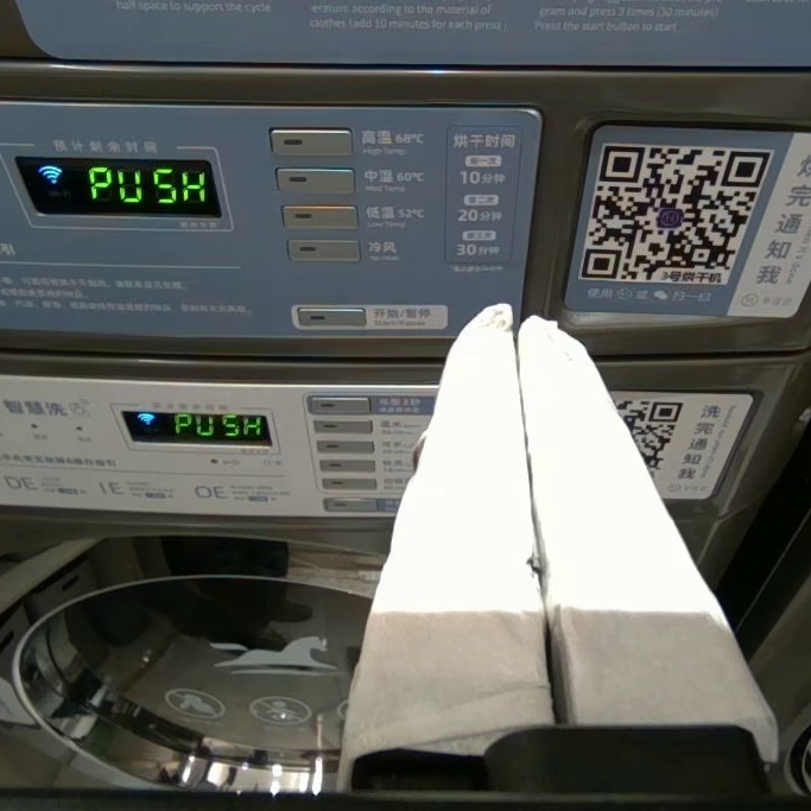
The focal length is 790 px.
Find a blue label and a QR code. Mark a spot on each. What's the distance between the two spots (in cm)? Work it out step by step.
Blue label: pixel (514, 11), depth ≈ 23.2 cm
QR code: pixel (677, 191), depth ≈ 28.6 cm
Offset in the image plane ≈ 7.6 cm
Depth offset = 28.6 − 23.2 = 5.4 cm
Distance = √(offset in the image plane² + depth offset²) = √(7.6² + 5.4²) = 9.3 cm
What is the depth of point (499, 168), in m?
0.270
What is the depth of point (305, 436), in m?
0.377
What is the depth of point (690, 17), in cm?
23.5
